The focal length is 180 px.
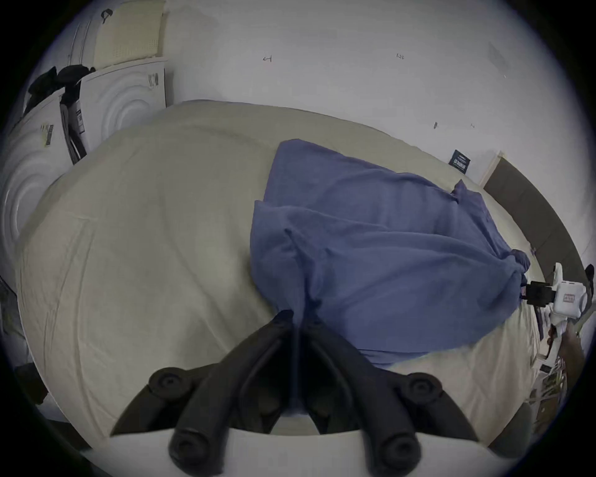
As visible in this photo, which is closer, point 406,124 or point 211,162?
point 211,162

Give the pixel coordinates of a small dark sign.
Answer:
(459, 161)

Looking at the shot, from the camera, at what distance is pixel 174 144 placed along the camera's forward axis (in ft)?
0.873

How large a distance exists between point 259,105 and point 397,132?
2.446 feet

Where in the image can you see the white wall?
[322, 64]

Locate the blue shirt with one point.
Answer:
[380,257]

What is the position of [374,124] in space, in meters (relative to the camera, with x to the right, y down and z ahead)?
(0.412, -0.619, 0.762)

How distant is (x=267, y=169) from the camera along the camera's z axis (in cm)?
23.5

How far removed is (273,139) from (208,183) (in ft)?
0.620

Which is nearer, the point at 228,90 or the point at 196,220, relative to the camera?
the point at 196,220

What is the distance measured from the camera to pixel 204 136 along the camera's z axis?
0.976 feet

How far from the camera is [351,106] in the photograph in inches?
28.08

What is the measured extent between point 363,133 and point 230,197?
2.045 feet

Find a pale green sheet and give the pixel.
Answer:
[146,241]

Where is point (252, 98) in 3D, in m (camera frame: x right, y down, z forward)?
(-0.248, -0.763, 0.734)

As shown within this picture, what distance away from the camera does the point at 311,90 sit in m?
0.686

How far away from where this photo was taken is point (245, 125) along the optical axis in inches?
14.65

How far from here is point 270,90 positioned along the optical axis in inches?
27.60

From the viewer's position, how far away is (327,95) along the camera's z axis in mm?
695

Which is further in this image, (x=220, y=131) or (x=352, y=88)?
(x=352, y=88)

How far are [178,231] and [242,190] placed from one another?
8.6cm
